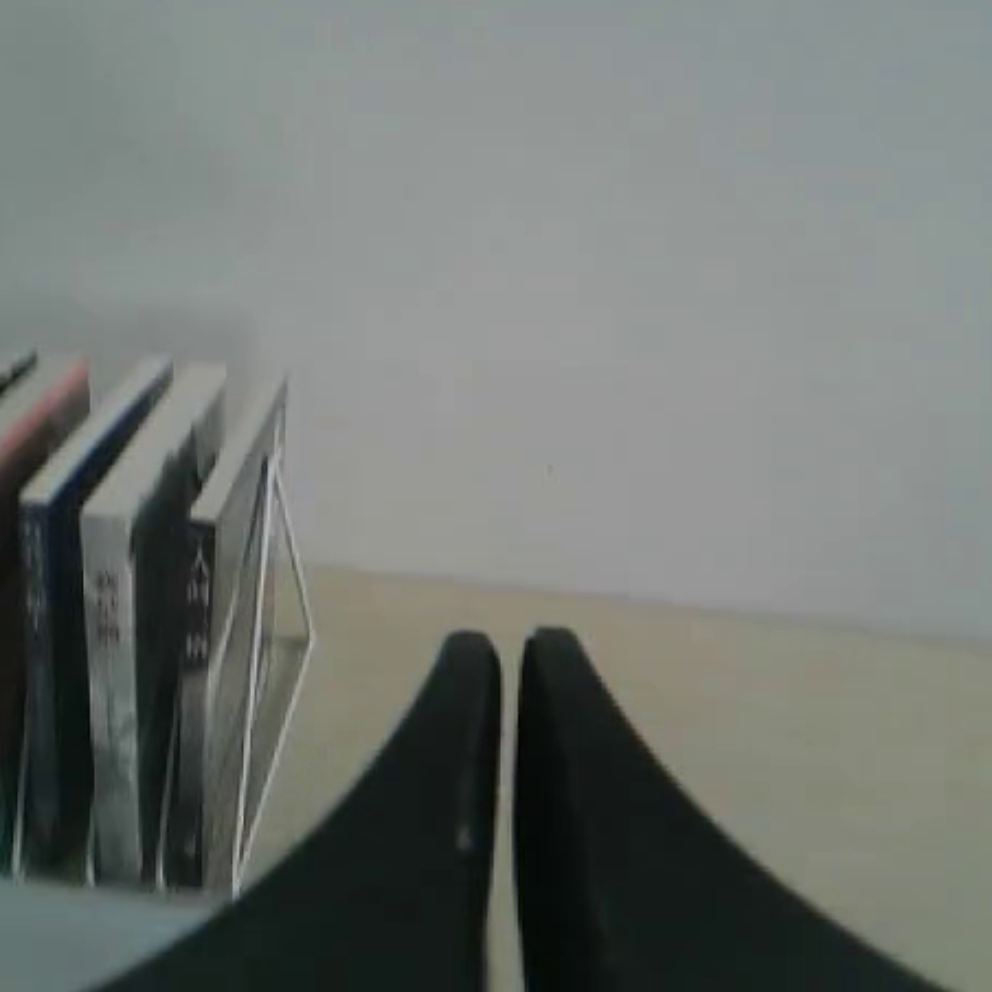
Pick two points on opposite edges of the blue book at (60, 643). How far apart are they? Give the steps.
Actual span: about 21.8 cm
Edges: (21, 869), (102, 404)
Span in pixels = sqrt((102 - 21)^2 + (869 - 404)^2) = 472 px
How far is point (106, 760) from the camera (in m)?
0.46
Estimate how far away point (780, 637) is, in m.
0.71
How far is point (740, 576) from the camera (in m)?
0.71
